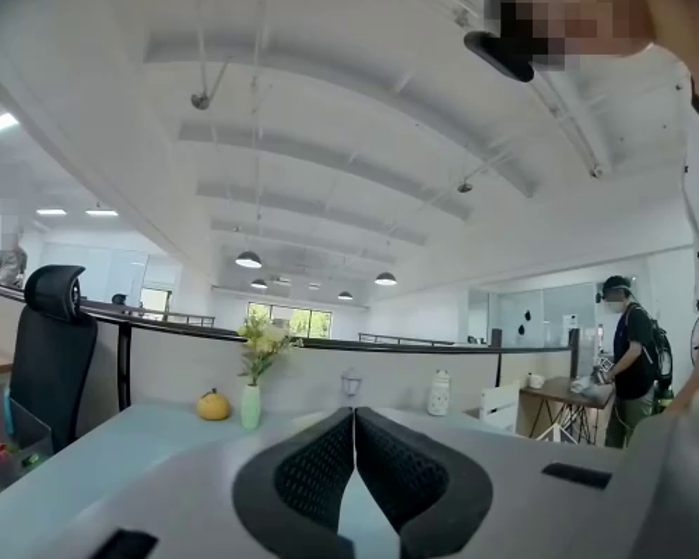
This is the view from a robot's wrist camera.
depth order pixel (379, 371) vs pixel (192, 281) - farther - Pixel (192, 281)
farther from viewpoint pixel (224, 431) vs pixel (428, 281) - Pixel (428, 281)
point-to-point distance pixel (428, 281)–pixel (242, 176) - 4.68 m
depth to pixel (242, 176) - 3.59 m
